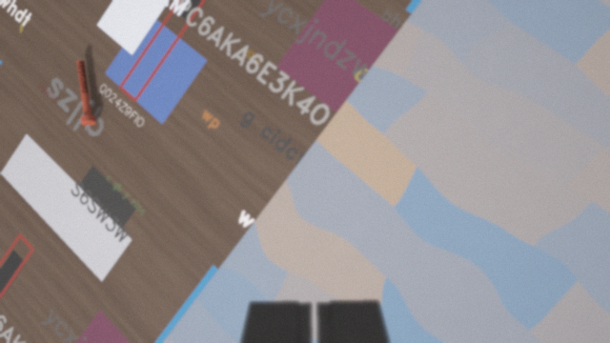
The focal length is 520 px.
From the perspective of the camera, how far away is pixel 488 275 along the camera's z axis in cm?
16.3

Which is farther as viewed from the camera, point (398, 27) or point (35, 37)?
point (35, 37)

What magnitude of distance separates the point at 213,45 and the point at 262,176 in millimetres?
54

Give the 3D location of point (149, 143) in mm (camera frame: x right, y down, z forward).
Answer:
(-61, -11, 205)

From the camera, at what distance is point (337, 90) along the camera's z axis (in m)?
0.18

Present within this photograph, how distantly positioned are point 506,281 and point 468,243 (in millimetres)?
16

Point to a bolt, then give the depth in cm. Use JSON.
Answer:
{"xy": [85, 95], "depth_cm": 21.1}

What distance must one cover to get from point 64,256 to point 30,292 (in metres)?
0.02

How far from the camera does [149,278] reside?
20.0 cm

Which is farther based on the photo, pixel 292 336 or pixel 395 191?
pixel 395 191

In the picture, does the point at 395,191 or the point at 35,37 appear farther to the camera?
the point at 35,37

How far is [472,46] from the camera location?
0.556 ft

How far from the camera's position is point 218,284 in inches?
7.54

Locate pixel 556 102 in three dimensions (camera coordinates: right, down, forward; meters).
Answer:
(0.077, -0.021, 0.161)

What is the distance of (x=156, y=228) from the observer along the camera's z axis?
20.1 centimetres

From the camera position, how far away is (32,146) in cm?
22.2

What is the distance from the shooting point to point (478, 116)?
16.7cm

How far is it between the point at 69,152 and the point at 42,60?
0.142ft
